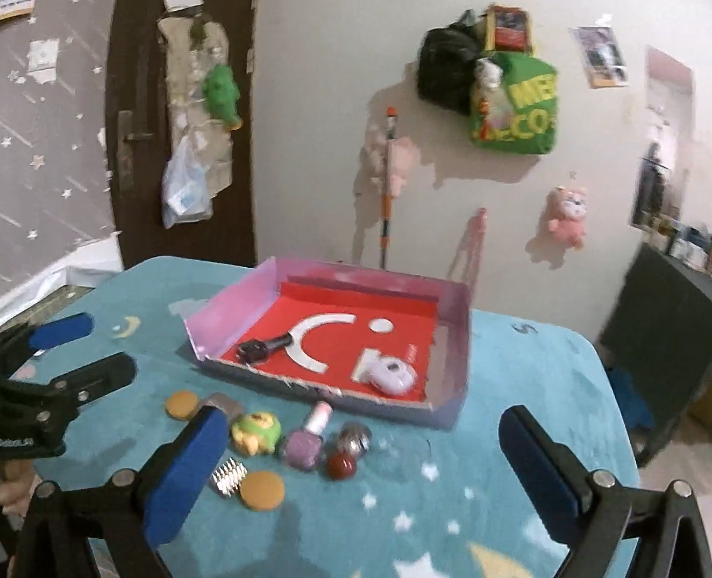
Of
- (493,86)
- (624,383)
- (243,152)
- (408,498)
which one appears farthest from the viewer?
(243,152)

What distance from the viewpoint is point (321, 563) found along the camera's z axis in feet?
0.589

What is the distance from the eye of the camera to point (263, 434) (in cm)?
26.2

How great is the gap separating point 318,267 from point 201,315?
20.2 cm

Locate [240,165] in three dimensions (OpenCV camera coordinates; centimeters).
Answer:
(-52.8, -57.0, 137.3)

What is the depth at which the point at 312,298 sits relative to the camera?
52.2 cm

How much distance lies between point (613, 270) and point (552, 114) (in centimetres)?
75.2

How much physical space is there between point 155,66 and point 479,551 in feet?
4.378

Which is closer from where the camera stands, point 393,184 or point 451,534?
point 451,534

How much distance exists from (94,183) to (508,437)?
3.256 ft

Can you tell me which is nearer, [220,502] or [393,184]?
[220,502]

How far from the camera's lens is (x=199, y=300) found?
1.744 ft

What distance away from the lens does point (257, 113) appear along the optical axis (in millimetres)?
1343

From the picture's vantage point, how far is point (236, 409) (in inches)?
11.76

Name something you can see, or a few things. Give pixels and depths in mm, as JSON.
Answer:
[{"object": "purple nail polish bottle", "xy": [304, 437], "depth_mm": 273}, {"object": "dark red ball", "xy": [342, 465], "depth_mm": 246}]

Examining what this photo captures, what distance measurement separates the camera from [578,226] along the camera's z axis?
1060mm

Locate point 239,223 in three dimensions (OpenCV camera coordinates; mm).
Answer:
(-547, -312, 1469)

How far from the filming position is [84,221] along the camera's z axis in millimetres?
641
